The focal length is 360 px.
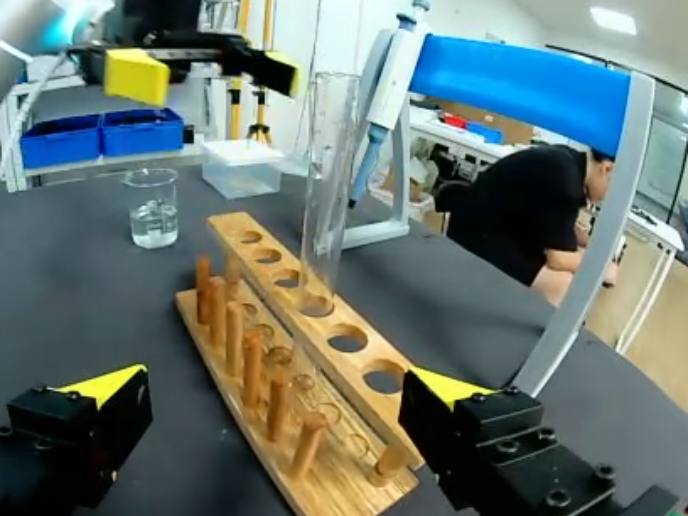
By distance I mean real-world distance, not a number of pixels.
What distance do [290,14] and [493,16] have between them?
9.466 feet

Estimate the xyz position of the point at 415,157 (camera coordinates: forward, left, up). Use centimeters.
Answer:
(309.7, -66.9, 89.3)

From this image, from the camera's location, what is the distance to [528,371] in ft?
0.790

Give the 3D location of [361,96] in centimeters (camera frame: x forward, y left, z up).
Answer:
(36.1, -2.4, 17.4)

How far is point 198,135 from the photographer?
1.782 metres

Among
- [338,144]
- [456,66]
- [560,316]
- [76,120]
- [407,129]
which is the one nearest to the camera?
[338,144]

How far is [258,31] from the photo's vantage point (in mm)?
1991

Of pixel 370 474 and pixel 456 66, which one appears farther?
pixel 456 66

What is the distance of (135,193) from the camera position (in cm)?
33.7

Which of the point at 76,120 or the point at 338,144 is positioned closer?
the point at 338,144

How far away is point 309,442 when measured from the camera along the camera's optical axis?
0.497ft

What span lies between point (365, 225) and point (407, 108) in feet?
0.609

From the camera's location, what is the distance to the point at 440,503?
0.590ft

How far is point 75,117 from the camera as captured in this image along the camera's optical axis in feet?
5.010

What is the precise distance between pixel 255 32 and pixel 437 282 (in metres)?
2.285

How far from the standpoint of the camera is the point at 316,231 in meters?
0.171

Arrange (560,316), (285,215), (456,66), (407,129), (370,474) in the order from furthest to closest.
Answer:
(285,215)
(407,129)
(456,66)
(560,316)
(370,474)

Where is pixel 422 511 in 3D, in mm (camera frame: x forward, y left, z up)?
(174, -56, -154)

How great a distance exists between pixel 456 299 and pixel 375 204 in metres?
0.264

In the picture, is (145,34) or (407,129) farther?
(407,129)

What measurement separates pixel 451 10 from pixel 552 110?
3.837 meters

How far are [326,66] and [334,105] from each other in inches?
108.02

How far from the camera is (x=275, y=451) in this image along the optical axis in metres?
0.185
